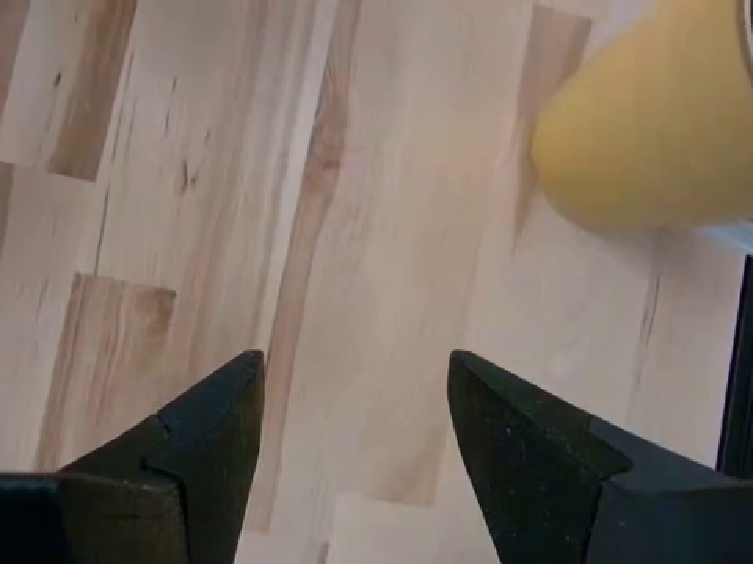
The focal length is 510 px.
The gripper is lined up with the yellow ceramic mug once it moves 10.3 cm to the right and 4.5 cm up.
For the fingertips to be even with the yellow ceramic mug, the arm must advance 6.9 cm.
